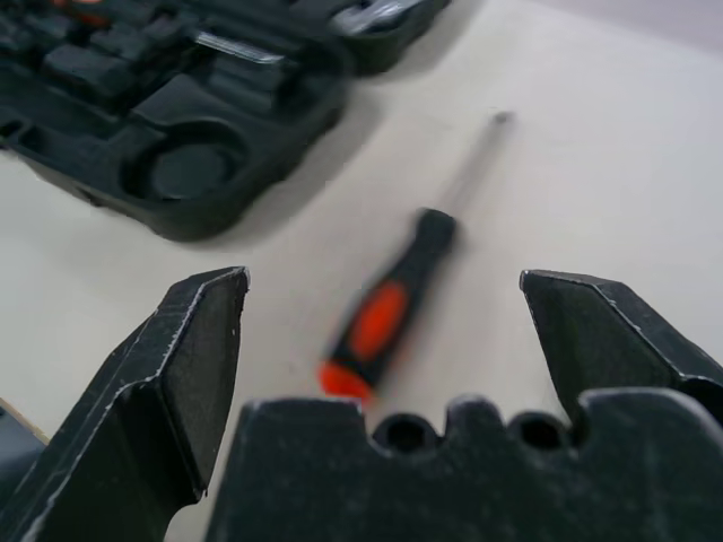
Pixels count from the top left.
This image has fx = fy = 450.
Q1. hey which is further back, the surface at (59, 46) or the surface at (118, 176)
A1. the surface at (59, 46)

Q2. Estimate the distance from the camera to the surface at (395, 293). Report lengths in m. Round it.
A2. about 0.17 m

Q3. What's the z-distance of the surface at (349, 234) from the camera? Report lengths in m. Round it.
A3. about 0.21 m

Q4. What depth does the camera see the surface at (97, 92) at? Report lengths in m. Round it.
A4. about 0.23 m

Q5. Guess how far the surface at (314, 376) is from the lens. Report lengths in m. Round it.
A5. about 0.17 m

